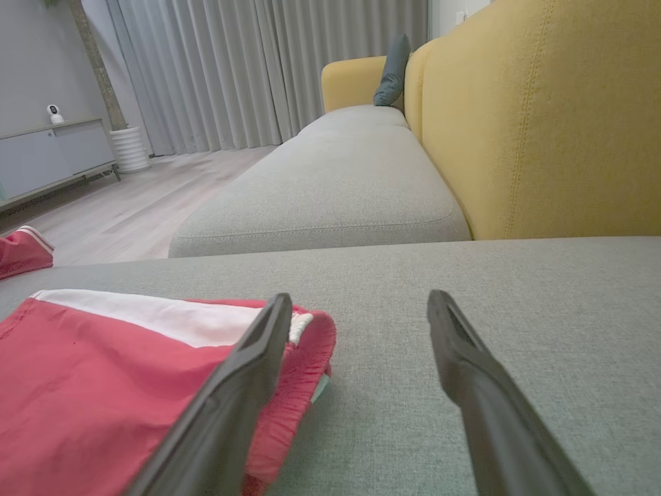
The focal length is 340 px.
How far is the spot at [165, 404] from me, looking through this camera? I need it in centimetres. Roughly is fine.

20 centimeters

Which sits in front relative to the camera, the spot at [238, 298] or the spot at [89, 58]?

the spot at [238, 298]

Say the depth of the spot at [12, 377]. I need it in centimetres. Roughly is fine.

24 centimeters

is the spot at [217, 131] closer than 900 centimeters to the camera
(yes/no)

yes

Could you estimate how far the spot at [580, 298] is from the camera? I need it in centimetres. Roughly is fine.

25 centimeters

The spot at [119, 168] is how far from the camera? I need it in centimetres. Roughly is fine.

321 centimeters

